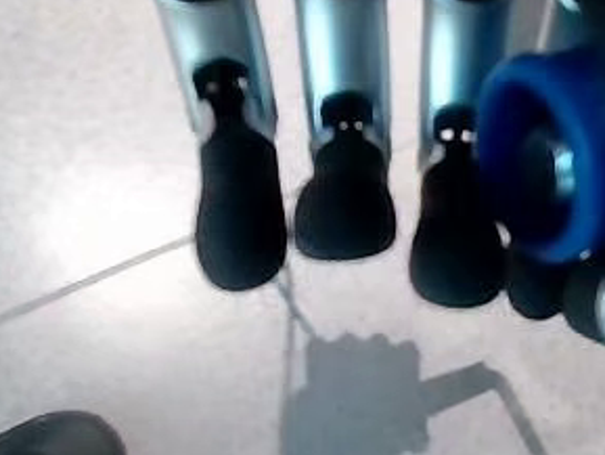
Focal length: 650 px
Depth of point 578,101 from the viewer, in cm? Maybe 8.4 cm.
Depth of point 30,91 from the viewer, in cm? Maybe 52.2 cm.
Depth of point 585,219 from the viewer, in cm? Maybe 8.5 cm.
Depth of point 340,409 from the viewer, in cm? Maybe 47.3 cm.
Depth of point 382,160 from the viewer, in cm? Maybe 13.8 cm.
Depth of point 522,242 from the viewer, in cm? Maybe 9.8 cm.
